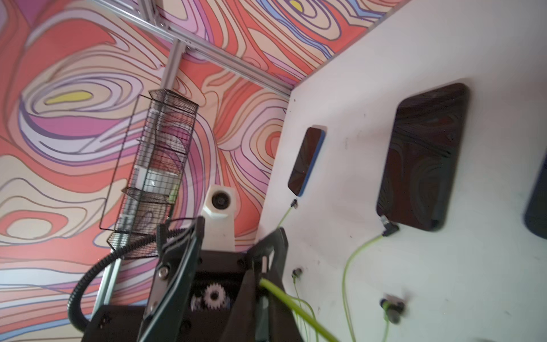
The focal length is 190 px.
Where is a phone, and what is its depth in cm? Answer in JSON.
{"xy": [314, 137], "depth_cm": 43.1}
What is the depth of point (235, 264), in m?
0.183
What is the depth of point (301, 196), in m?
0.438
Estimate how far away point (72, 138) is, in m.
0.507
